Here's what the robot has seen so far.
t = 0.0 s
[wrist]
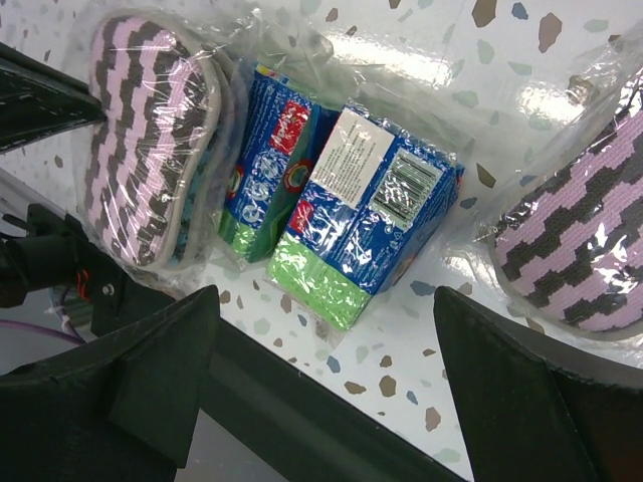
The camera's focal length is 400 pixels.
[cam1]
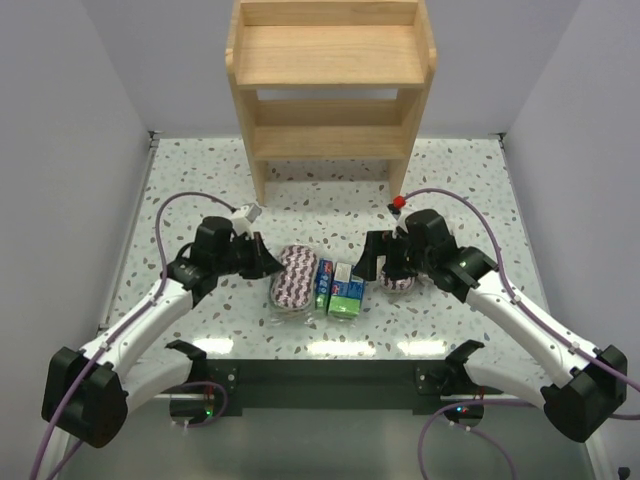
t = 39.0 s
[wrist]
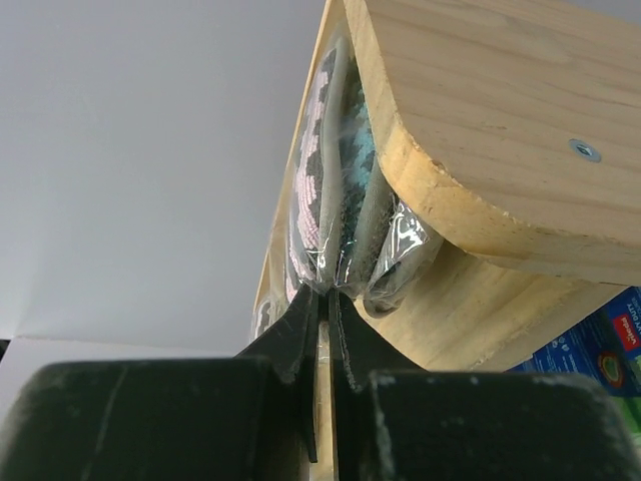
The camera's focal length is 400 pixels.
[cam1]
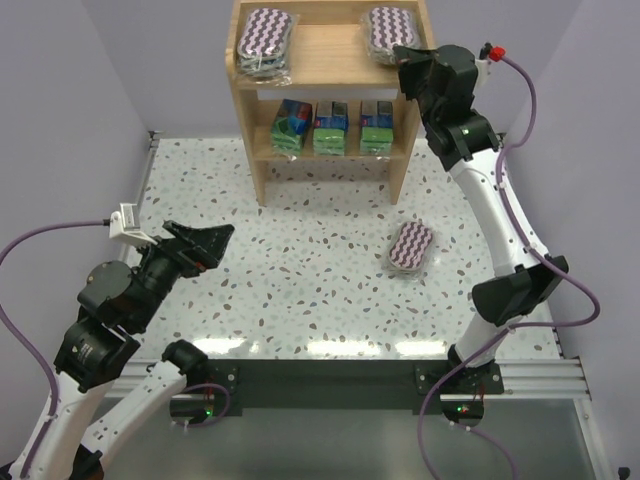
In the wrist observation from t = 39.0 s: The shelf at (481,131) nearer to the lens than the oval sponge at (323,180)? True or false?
True.
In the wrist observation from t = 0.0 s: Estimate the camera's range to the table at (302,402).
35.7 centimetres.
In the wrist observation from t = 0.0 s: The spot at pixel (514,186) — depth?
24.6 centimetres.
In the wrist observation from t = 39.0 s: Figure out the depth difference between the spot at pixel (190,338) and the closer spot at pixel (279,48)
45.8 centimetres.
